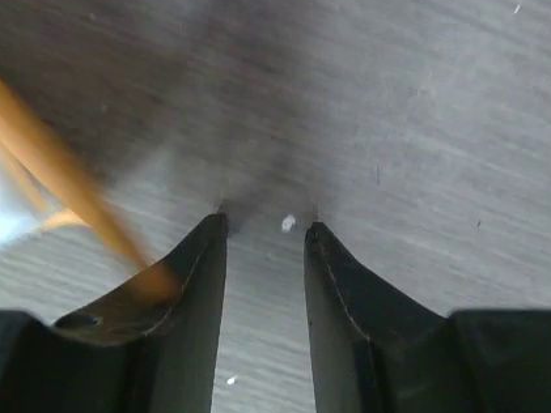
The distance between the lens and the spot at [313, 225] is 14 cm.
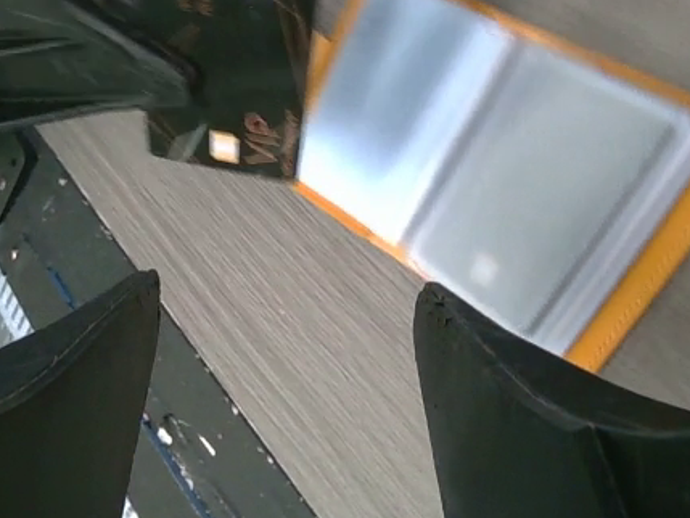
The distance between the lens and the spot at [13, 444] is 7 cm.
